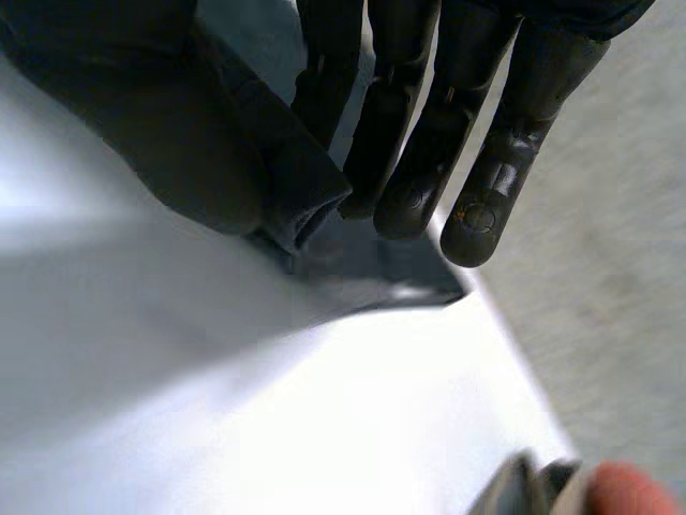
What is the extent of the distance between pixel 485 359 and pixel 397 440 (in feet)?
0.79

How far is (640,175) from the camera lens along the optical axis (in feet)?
1.68

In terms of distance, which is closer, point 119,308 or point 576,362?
point 119,308

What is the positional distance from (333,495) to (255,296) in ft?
0.35

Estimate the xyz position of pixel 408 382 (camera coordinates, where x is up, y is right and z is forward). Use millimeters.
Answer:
(-95, 52, 313)

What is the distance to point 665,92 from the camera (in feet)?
1.60

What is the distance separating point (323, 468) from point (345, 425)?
0.105ft

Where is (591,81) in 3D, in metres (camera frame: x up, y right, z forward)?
(0.216, 0.314, 0.522)

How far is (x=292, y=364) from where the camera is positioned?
227 millimetres

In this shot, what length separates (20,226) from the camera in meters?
0.15

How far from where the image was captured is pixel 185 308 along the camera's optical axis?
0.19 metres

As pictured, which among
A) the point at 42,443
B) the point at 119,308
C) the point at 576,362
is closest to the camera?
the point at 42,443

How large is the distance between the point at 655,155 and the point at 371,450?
50.0cm

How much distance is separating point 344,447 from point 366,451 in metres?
0.02

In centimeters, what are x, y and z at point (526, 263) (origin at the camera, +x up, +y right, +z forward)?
(-1.3, 26.1, 58.8)

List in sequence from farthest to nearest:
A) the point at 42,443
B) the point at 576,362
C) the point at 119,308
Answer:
the point at 576,362 > the point at 119,308 > the point at 42,443

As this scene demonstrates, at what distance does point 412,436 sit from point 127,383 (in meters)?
0.20

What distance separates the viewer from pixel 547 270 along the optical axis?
0.58 meters

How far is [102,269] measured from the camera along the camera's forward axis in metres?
0.17

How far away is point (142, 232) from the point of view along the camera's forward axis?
19.2 cm

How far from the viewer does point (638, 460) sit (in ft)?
1.82

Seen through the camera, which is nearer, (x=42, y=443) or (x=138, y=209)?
(x=42, y=443)
